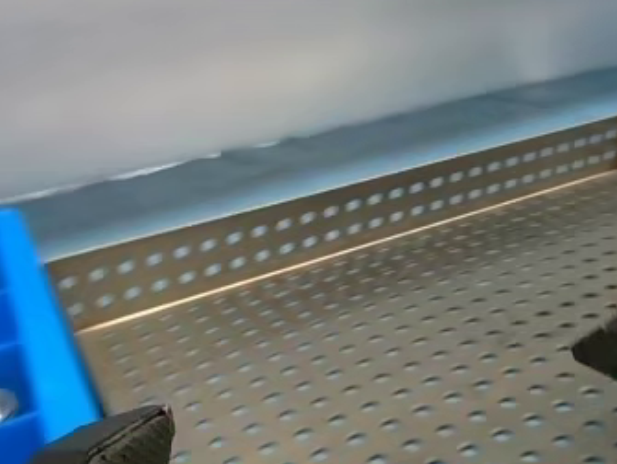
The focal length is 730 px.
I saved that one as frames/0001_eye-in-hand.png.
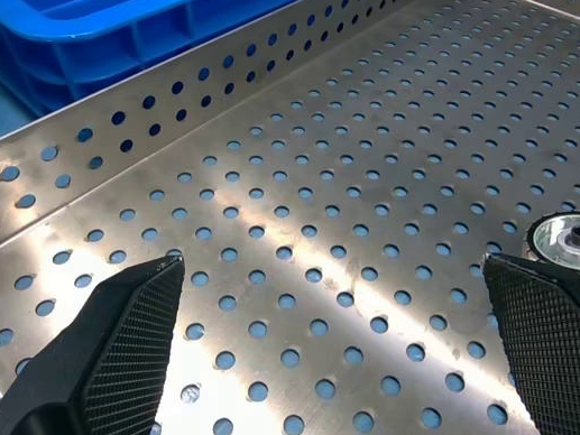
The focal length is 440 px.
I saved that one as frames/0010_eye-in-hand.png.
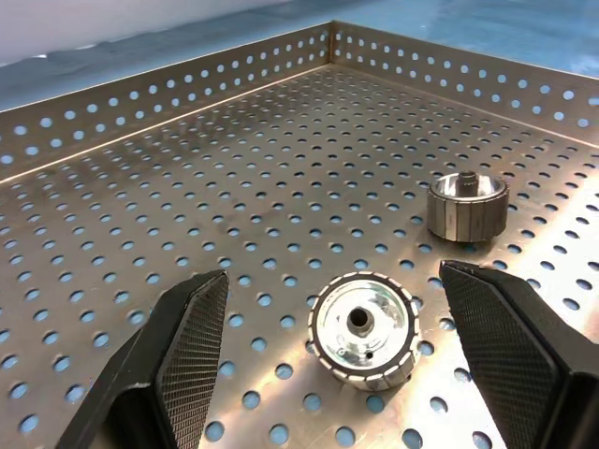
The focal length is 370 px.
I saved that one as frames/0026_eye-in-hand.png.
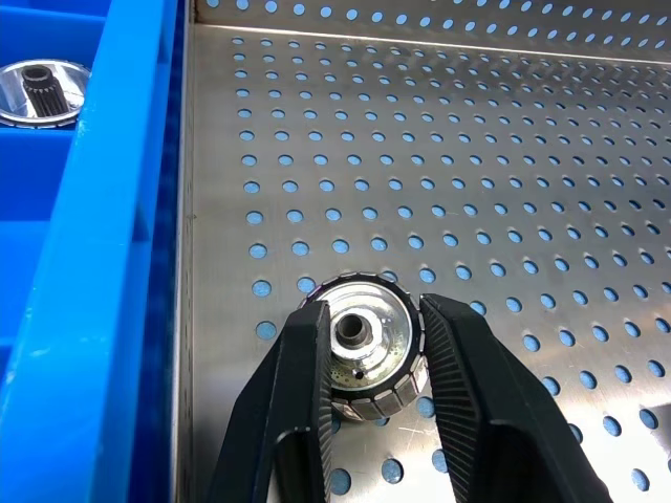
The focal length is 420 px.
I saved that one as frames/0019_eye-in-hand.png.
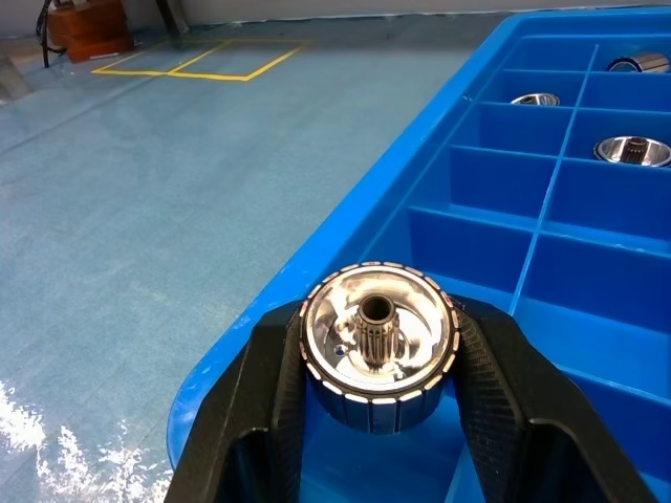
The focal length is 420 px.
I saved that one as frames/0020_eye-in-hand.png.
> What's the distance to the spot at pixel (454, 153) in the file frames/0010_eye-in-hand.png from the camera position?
234 mm
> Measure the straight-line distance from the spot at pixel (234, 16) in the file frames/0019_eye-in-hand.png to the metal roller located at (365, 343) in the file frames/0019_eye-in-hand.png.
210 mm
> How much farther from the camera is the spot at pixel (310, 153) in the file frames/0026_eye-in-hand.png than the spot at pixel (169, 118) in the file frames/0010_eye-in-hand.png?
45 mm
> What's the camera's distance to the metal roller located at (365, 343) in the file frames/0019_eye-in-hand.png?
110 mm
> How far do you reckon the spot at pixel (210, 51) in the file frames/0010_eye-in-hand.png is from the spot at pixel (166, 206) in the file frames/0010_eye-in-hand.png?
76 mm
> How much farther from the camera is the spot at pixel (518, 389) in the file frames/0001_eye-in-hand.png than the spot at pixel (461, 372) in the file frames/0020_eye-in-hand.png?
187 mm
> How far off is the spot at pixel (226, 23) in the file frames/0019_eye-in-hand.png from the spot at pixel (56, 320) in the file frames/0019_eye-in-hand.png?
220 mm
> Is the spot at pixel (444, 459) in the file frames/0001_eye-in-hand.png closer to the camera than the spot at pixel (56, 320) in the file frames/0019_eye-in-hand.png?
no
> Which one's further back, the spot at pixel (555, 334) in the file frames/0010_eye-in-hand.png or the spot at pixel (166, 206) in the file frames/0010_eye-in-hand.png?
the spot at pixel (166, 206) in the file frames/0010_eye-in-hand.png
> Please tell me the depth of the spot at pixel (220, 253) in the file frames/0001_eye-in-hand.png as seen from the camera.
386 mm
